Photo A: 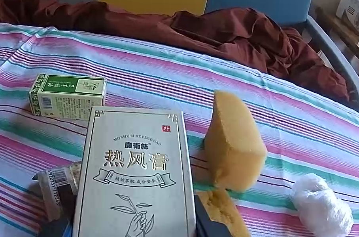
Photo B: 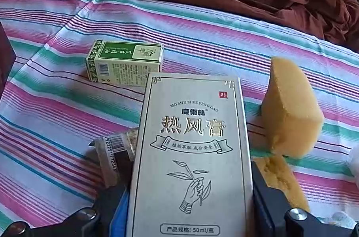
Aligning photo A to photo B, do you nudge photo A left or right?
Right
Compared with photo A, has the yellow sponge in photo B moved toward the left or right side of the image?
Right
